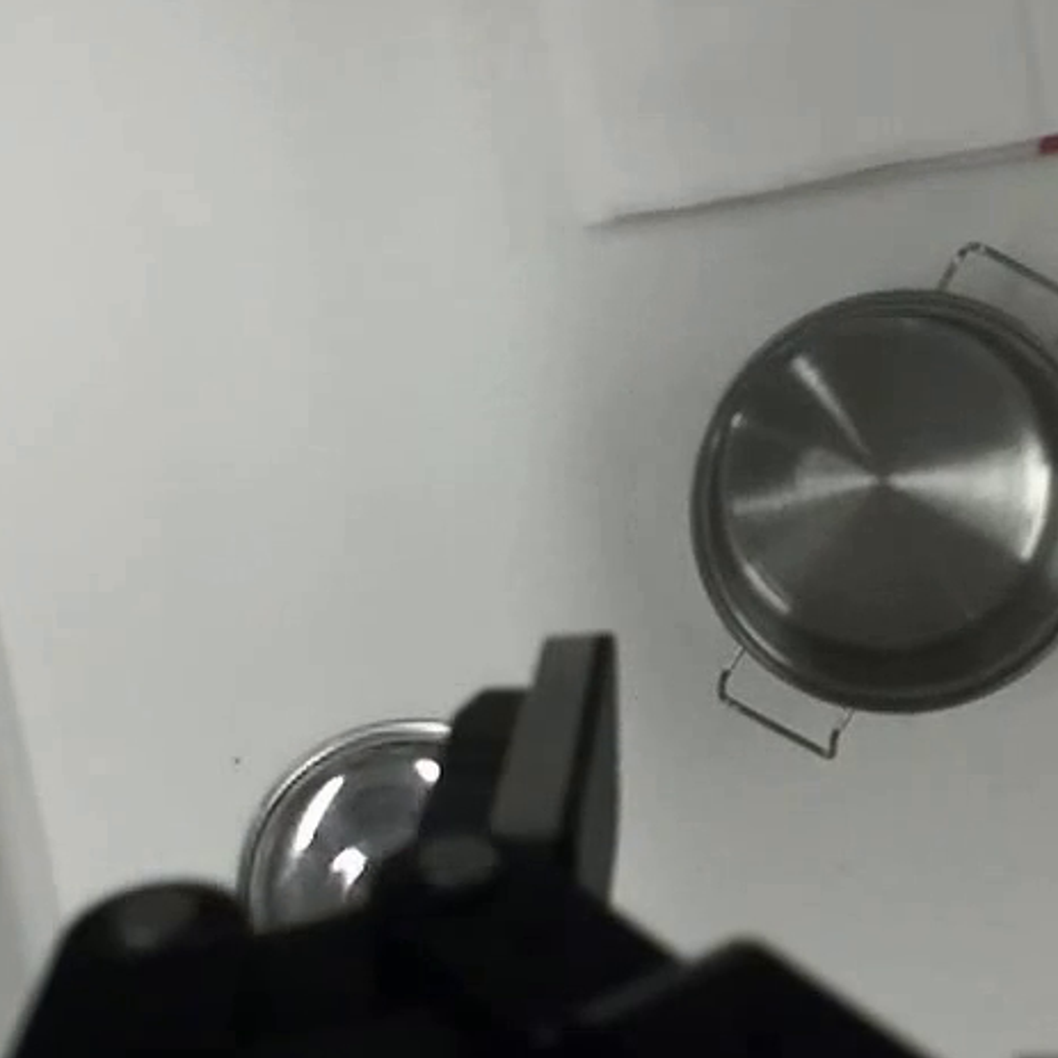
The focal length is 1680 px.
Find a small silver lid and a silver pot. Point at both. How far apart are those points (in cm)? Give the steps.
Small silver lid: pixel (337, 823), depth ≈ 43.5 cm
Silver pot: pixel (903, 462), depth ≈ 41.8 cm
Offset in the image plane ≈ 17.3 cm
Depth offset = 43.5 − 41.8 = 1.7 cm
Total distance = √(offset in the image plane² + depth offset²) = √(17.3² + 1.7²) = 17.4 cm
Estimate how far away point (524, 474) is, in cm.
42.6
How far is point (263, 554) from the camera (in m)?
0.427
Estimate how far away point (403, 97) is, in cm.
40.9
